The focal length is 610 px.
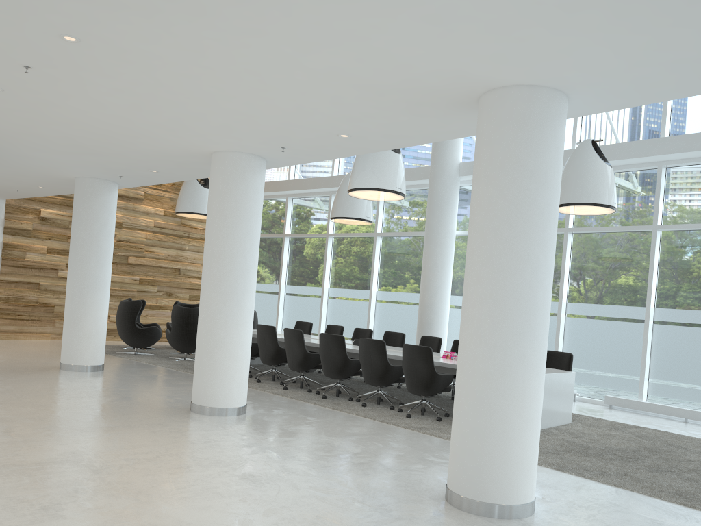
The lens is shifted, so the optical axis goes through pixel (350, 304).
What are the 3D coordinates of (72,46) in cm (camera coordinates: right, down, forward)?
(-197, -184, 431)

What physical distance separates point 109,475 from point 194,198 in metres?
9.42

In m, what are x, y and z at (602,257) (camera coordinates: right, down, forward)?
(4.62, -0.88, 11.12)

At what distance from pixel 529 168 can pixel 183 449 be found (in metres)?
3.79

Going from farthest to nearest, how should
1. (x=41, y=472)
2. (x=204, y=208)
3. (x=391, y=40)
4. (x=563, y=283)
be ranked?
(x=204, y=208) → (x=563, y=283) → (x=41, y=472) → (x=391, y=40)

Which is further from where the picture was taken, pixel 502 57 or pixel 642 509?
pixel 642 509

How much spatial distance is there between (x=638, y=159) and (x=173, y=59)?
8.58 metres

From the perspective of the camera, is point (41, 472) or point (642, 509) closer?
point (41, 472)

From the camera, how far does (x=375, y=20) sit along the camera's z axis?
140 inches

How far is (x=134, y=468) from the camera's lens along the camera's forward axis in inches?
190

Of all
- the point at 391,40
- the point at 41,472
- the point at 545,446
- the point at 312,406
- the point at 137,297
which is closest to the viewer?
the point at 391,40

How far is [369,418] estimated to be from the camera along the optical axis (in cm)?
772

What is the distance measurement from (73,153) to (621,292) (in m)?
9.12

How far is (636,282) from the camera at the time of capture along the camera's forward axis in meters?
10.7

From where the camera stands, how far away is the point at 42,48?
4.40m

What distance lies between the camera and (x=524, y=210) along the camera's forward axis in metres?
4.33

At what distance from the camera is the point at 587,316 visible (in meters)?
11.3

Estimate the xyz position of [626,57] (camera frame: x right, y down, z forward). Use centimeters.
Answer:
(170, -153, 375)

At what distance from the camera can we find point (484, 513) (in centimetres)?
435

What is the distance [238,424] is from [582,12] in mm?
5178

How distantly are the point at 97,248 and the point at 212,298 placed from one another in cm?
367

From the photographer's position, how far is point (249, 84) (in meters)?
4.80
